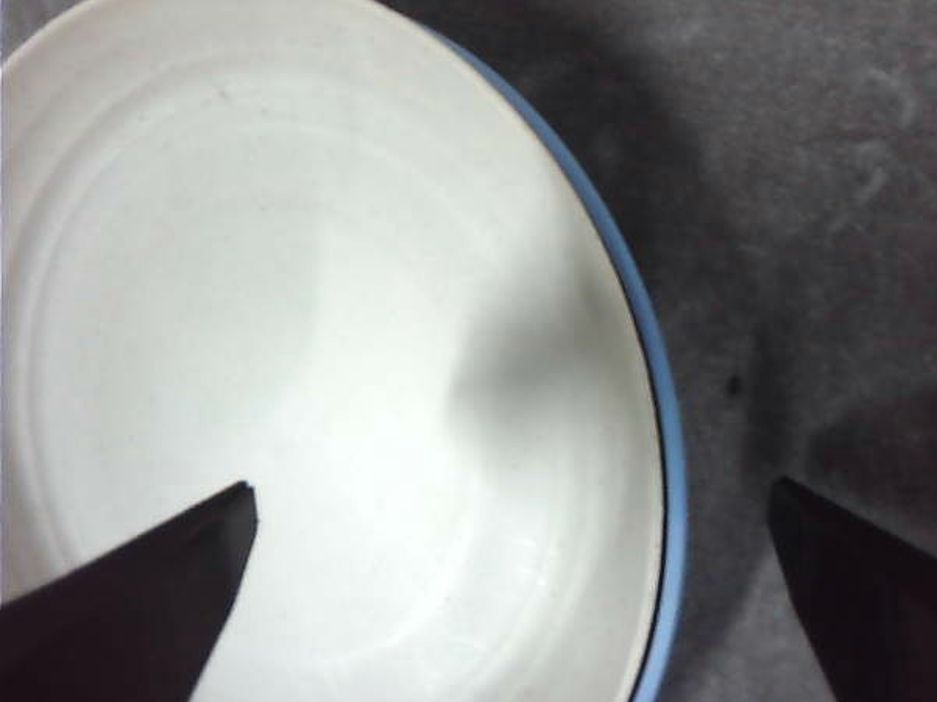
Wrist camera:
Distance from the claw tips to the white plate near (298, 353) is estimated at 76 mm.
